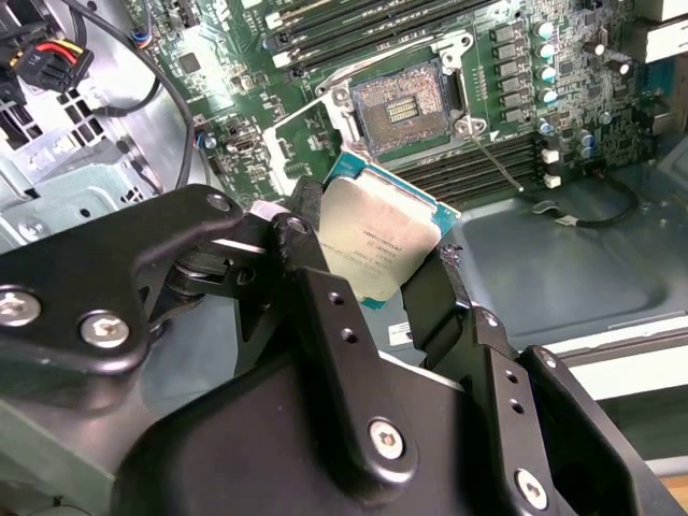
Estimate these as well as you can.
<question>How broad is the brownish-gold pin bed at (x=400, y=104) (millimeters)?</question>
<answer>Roughly 56 millimeters.</answer>
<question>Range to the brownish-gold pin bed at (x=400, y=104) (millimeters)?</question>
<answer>Roughly 281 millimeters.</answer>
